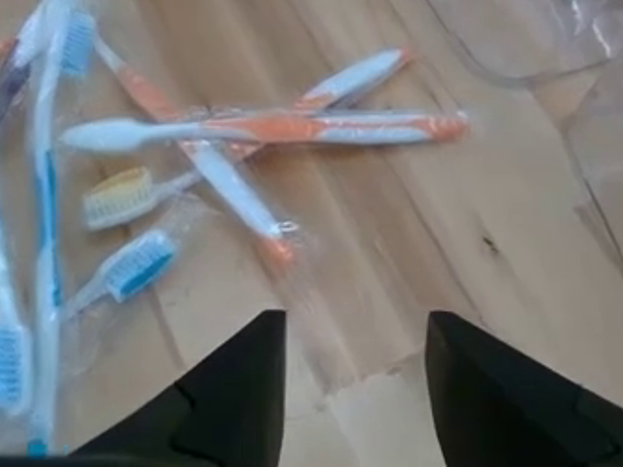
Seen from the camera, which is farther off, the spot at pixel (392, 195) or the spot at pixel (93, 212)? spot at pixel (392, 195)
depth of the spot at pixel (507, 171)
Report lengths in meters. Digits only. 0.295
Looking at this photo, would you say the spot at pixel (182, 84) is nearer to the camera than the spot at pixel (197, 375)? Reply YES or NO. NO.
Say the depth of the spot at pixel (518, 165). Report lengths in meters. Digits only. 0.299
